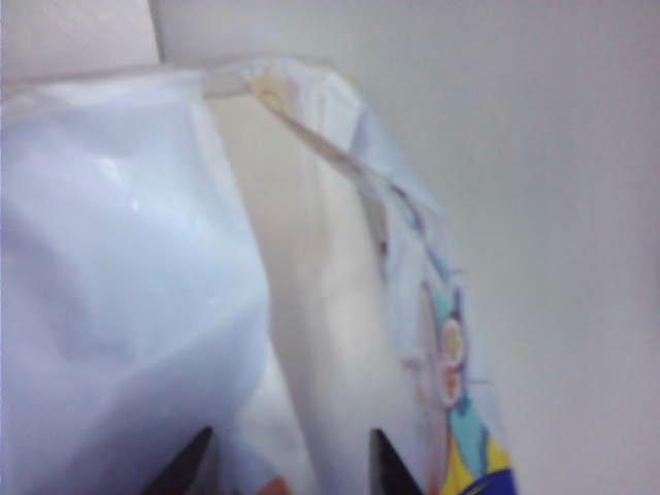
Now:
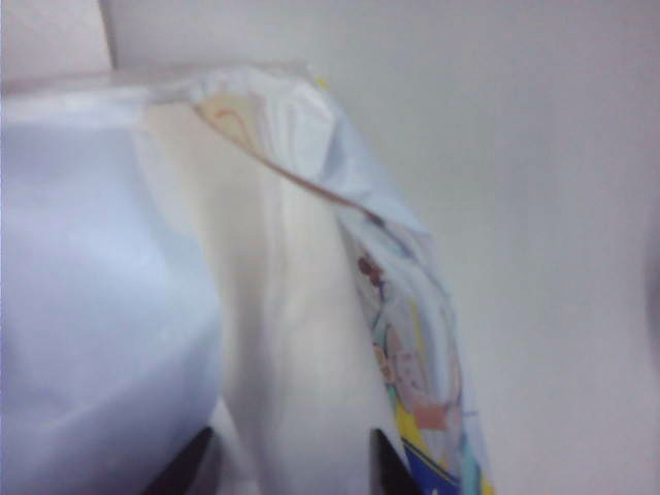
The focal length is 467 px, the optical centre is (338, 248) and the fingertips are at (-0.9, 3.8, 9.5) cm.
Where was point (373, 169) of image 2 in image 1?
[396, 157]
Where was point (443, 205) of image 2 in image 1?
[463, 200]
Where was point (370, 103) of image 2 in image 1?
[393, 101]
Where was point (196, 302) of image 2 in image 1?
[243, 274]
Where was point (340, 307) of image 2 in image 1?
[369, 289]
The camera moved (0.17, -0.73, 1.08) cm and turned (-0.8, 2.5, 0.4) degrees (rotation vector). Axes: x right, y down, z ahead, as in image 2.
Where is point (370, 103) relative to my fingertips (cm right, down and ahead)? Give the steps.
Same point in image 1: (393, 101)
Lens distortion: small
Corrected for the turn = (393, 101) rotated by (0.8, -2.5, -0.4) degrees = (372, 94)
Shift in y = 94 - 103 = -9 px, too small to triangulate
Depth ≈ 16.5 cm
Right of the camera = (x - centre x) × depth / focal length = (370 - 338) × 16.5 / 467 = 1.1 cm
Down from the camera = (y - centre y) × depth / focal length = (103 - 248) × 16.5 / 467 = -5.1 cm
Offset = (right, down, depth) - fingertips = (1.1, -5.1, 16.5) - (-0.9, 3.8, 9.5) = (2.0, -8.9, 7.0) cm
Would closing now pinch that exact spot? no
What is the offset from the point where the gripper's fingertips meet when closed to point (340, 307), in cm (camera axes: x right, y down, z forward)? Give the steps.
Same point in image 1: (369, 289)
Lens distortion: small
Corrected for the turn = (369, 289) rotated by (0.8, -2.5, -0.4) degrees = (349, 282)
Shift in y = 282 - 307 = -25 px
Pixels from centre = 282 - 248 = 34 px
Depth = (focal length × move down - pixels from centre × move ahead) / shift = (467 × (-0.73) - 34 × 1.08) / (-25) = (-340.91 - 36.72) / (-25) = -377.63 / (-25) = 15.1 cm
Right of the camera = (x - centre x) × depth / focal length = (340 - 338) × 15.1 / 467 = 0.1 cm
Down from the camera = (y - centre y) × depth / focal length = (307 - 248) × 15.1 / 467 = 1.9 cm
Offset = (right, down, depth) - fingertips = (0.1, 1.9, 15.1) - (-0.9, 3.8, 9.5) = (1.0, -1.9, 5.6) cm
Would closing now pinch that exact spot? no
